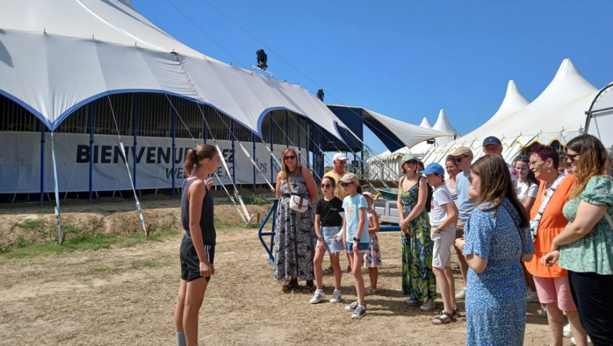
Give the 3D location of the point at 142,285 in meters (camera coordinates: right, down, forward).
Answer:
(-2.07, 1.42, 5.79)

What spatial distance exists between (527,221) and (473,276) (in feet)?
1.41

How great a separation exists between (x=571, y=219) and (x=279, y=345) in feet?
7.87

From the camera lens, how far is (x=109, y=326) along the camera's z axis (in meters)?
4.30

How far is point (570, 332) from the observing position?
3781mm

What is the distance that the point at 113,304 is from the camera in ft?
16.4

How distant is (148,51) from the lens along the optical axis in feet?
43.2

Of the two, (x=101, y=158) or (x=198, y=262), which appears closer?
(x=198, y=262)

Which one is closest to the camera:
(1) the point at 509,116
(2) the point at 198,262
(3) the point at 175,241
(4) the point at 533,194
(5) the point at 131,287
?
(2) the point at 198,262

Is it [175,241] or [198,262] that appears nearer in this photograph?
[198,262]

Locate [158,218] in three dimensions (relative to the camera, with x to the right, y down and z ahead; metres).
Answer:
(-3.41, 1.04, 10.56)

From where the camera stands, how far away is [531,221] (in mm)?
3436

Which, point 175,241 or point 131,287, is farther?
point 175,241

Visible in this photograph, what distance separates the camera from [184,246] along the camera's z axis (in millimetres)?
3309

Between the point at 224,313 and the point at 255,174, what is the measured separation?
12.4 meters

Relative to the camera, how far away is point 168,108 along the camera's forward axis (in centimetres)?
1488

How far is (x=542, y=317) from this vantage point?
444 cm

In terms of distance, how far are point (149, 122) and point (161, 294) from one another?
33.1ft

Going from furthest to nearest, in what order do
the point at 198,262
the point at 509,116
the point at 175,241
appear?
the point at 509,116 > the point at 175,241 > the point at 198,262

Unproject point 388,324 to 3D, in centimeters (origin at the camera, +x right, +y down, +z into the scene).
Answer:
(77, 142, 431)

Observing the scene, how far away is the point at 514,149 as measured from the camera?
69.5 feet

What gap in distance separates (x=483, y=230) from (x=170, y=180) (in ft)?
44.0

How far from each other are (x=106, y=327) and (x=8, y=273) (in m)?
3.34
